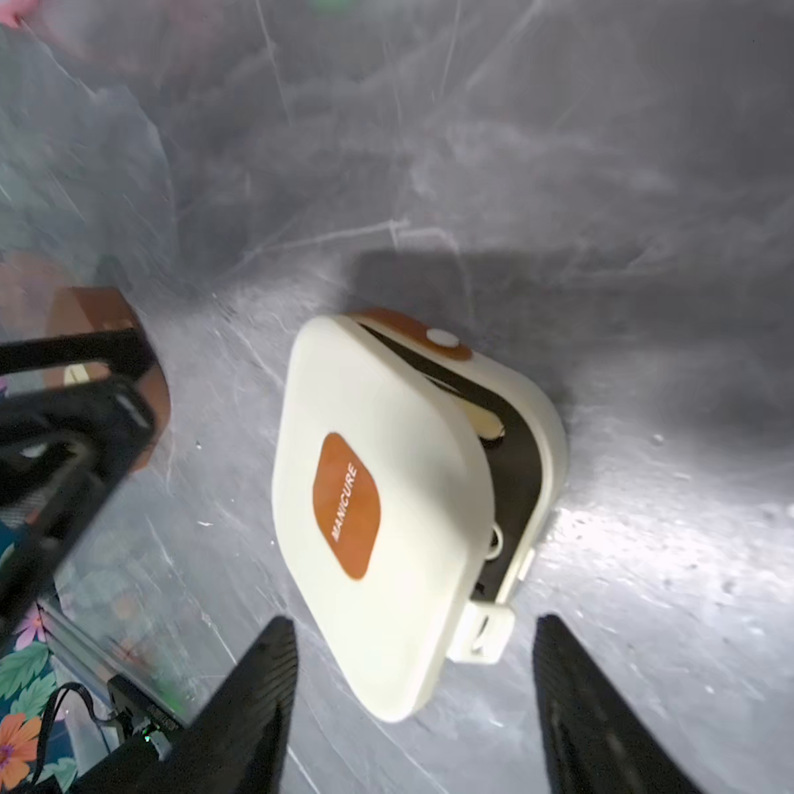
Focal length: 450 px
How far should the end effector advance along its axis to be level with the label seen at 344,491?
I'd say 5.0 cm.

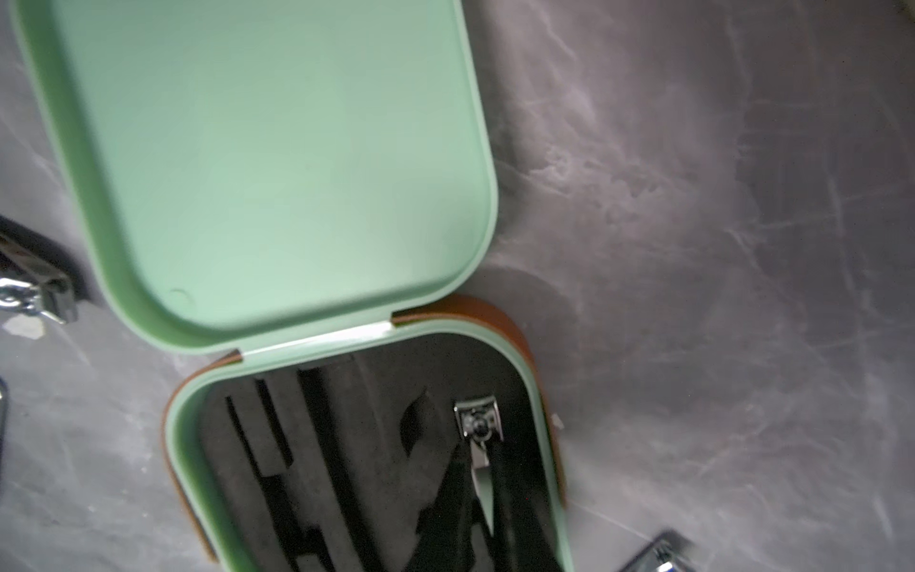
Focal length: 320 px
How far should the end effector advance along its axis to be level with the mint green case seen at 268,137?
I'd say 2.6 cm.

